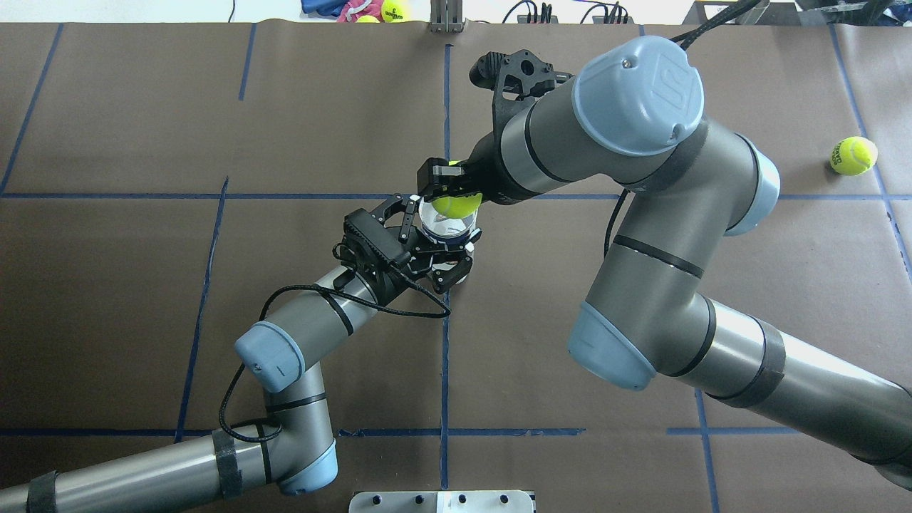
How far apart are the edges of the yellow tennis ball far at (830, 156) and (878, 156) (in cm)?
6.7
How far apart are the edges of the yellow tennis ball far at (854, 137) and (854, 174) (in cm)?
6.6
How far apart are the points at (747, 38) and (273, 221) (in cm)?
101.3
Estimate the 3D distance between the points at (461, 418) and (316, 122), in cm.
60.0
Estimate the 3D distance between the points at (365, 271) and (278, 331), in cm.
11.3
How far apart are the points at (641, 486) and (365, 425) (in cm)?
42.0
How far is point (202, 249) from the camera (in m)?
0.855
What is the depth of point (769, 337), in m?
0.407
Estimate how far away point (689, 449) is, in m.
0.750
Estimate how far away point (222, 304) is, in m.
0.822
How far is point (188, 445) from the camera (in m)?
0.571
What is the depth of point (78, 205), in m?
0.886
